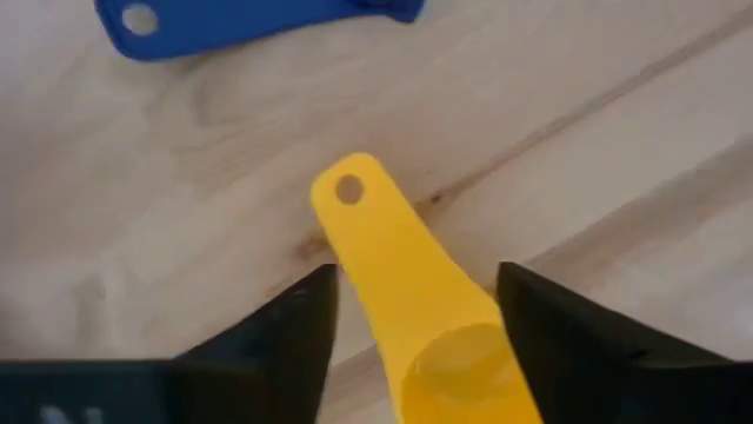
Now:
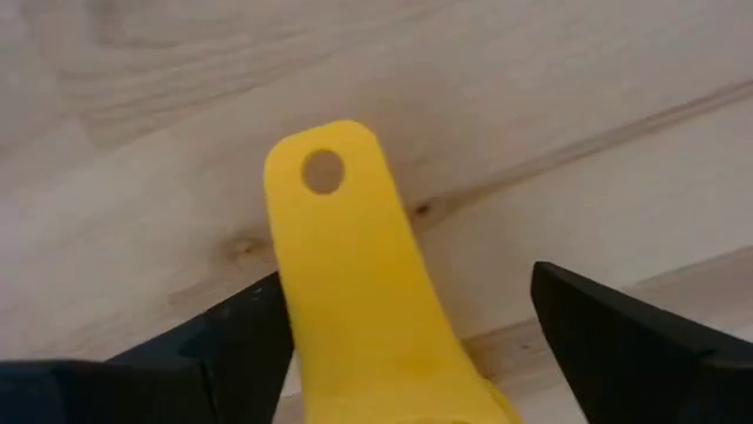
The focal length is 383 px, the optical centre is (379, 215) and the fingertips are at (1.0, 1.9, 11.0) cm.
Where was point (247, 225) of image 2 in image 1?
[314, 232]
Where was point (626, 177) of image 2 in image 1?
[569, 152]
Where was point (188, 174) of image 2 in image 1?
[267, 204]
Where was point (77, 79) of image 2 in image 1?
[183, 151]
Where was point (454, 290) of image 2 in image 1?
[468, 251]
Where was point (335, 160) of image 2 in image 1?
[357, 180]
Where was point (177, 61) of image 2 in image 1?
[251, 128]
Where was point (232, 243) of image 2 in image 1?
[306, 246]
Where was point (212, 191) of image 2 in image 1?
[285, 212]
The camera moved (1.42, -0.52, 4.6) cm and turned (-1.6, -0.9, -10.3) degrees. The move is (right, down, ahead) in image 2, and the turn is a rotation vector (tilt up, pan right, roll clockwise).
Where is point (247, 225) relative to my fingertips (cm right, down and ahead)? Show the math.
Same point in image 1: (314, 232)
Lens distortion: small
Corrected for the turn = (314, 232) rotated by (1.6, 0.9, 10.3) degrees = (319, 210)
Disparity in x = 319 - 247 = 72 px
Pixels from centre = 319 - 379 = -60 px
Depth = (focal length × move right - pixels from centre × move ahead) / disparity = (383 × 1.42 - (-60) × 4.6) / 72 = (543.86 - (-276)) / 72 = 819.86 / 72 = 11.4 cm
Right of the camera = (x - centre x) × depth / focal length = (247 - 379) × 11.4 / 383 = -3.9 cm
Down from the camera = (y - centre y) × depth / focal length = (225 - 215) × 11.4 / 383 = 0.3 cm
Offset = (right, down, depth) - fingertips = (-3.9, 0.3, 11.4) - (1.0, 1.9, 11.0) = (-4.9, -1.6, 0.4) cm
Between the fingers? maybe
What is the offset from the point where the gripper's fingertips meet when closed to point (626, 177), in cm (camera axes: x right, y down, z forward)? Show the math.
Same point in image 1: (569, 152)
Lens distortion: small
Corrected for the turn = (569, 152) rotated by (1.6, 0.9, 10.3) degrees = (587, 176)
Disparity in x = 587 - 626 = -39 px
Pixels from centre = 587 - 379 = 208 px
Depth = (focal length × move right - pixels from centre × move ahead) / disparity = (383 × 1.42 - 208 × 4.6) / (-39) = (543.86 - 956.8) / (-39) = -412.94 / (-39) = 10.6 cm
Right of the camera = (x - centre x) × depth / focal length = (626 - 379) × 10.6 / 383 = 6.8 cm
Down from the camera = (y - centre y) × depth / focal length = (177 - 215) × 10.6 / 383 = -1.1 cm
Offset = (right, down, depth) - fingertips = (6.8, -1.1, 10.6) - (1.0, 1.9, 11.0) = (5.8, -3.0, -0.4) cm
Between the fingers? no
